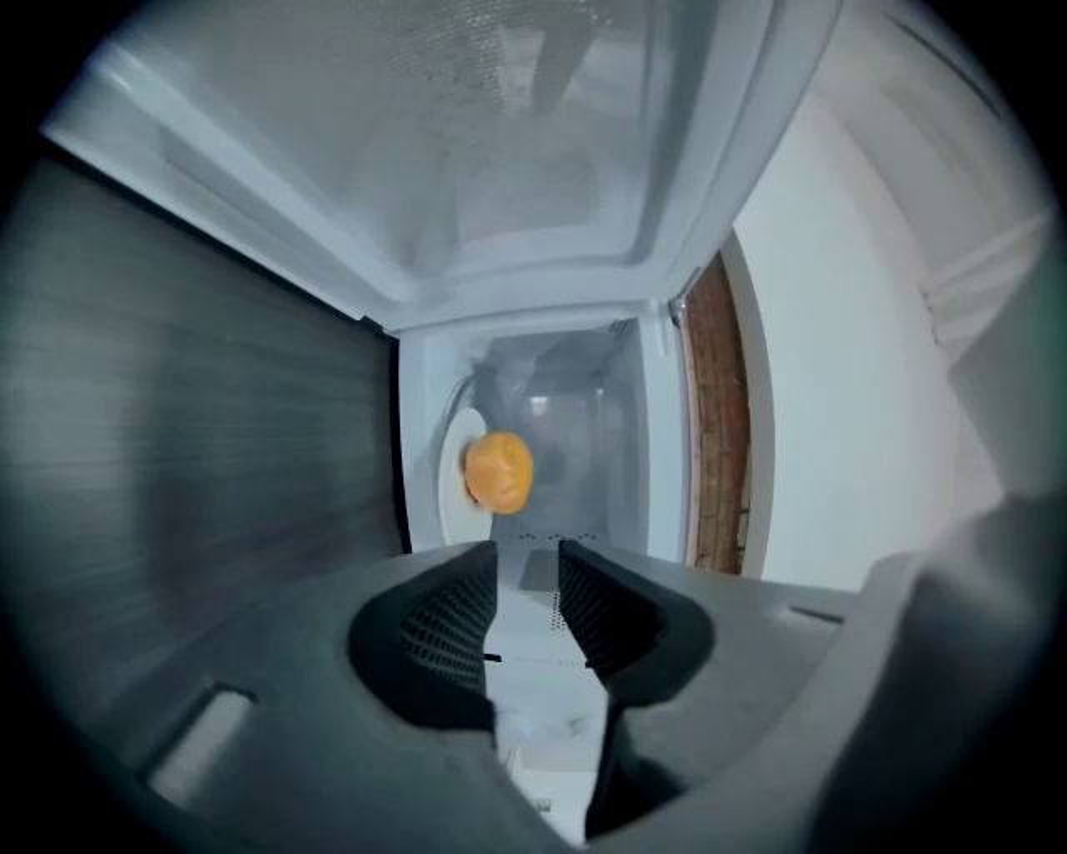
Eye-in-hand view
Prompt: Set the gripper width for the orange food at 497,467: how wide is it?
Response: Looks like 0.063 metres.

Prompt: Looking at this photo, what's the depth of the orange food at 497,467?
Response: That's 0.216 metres.

